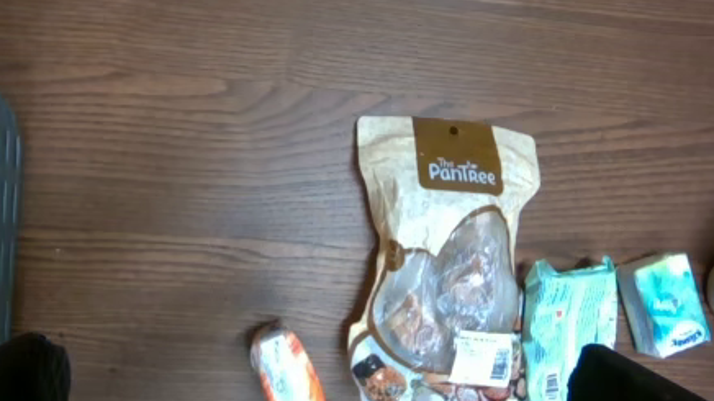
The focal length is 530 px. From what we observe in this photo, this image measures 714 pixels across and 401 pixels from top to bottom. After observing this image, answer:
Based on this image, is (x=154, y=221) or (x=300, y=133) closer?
(x=154, y=221)

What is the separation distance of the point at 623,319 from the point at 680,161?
152 mm

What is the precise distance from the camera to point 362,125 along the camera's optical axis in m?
0.425

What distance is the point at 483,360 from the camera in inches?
15.94

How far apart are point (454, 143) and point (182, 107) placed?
0.699ft

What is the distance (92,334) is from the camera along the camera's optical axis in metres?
0.374

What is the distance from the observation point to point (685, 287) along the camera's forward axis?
452 millimetres

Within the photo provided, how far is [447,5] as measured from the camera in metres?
0.454

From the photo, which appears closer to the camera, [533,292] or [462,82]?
[533,292]

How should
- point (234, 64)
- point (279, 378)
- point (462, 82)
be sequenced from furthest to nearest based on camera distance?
1. point (462, 82)
2. point (234, 64)
3. point (279, 378)

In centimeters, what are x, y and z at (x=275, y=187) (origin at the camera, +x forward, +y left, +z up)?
(41.0, 6.3, 1.0)

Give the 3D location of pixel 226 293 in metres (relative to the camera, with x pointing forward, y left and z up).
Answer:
(0.397, 0.098, -0.070)

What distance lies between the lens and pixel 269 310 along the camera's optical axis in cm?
40.3

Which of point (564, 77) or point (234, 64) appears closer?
point (234, 64)

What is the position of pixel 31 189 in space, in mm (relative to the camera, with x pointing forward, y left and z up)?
(370, 238, 8)

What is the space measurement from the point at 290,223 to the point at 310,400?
12.8cm

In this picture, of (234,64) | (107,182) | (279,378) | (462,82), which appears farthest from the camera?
(462,82)

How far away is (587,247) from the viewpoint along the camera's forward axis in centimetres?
46.7

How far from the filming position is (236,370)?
1.296 feet

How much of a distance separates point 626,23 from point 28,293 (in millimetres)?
544

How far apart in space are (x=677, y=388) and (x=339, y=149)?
1.166 feet

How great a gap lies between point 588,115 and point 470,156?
0.133 metres

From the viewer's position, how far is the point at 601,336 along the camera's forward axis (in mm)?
435
